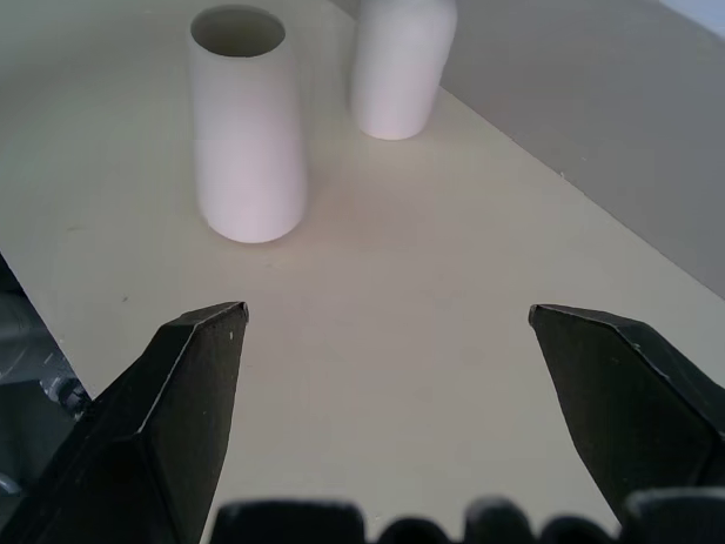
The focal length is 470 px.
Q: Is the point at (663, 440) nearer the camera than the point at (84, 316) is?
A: yes
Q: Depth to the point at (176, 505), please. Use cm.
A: 6.4
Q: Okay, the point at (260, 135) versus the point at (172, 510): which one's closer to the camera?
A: point at (172, 510)
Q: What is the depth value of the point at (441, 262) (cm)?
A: 36.3
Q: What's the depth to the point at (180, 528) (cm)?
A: 6.5
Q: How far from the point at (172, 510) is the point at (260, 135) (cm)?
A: 23.0
